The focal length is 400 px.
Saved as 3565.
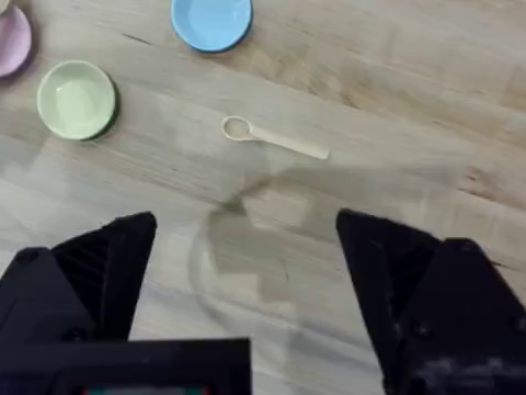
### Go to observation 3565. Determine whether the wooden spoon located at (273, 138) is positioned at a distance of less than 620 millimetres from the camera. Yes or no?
yes

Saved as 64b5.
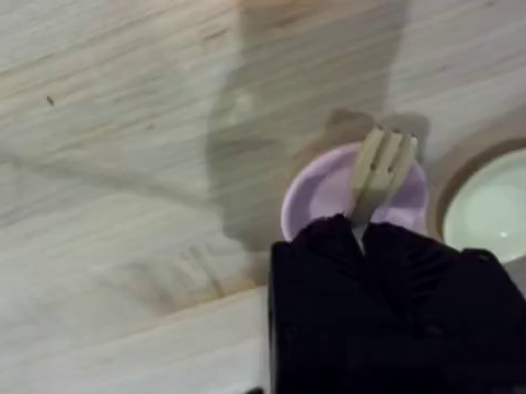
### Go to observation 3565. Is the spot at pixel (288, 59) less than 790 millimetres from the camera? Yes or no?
yes

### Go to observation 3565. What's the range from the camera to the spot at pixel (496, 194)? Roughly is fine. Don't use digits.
four hundred nine millimetres

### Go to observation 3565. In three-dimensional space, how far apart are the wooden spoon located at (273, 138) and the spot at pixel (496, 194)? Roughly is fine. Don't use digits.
two hundred twenty-eight millimetres

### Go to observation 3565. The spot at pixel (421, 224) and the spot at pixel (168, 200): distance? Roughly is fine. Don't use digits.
two hundred fifty-five millimetres

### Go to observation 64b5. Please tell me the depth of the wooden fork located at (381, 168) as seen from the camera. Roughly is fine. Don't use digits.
one hundred ninety-three millimetres

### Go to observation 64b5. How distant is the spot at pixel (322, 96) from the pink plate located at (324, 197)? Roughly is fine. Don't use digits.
fifty-two millimetres

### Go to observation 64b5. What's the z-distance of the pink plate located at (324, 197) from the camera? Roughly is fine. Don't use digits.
two hundred eight millimetres

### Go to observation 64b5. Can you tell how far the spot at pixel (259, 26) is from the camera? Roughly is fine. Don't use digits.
one hundred sixty-six millimetres

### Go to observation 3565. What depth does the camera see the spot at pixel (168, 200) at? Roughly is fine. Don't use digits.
four hundred six millimetres

